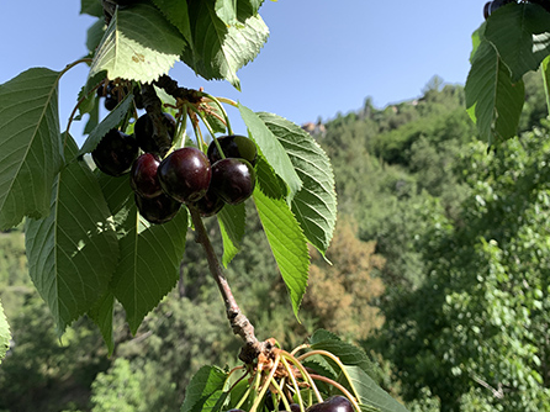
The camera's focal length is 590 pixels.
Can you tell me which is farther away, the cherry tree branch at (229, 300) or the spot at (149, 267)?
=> The spot at (149, 267).
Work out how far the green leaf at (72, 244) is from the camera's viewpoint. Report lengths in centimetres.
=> 27.7 cm.
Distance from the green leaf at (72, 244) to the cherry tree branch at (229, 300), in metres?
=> 0.079 m.
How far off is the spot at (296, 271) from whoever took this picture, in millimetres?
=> 297 mm.
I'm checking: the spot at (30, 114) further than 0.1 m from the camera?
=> Yes.
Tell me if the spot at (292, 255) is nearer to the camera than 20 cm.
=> No.
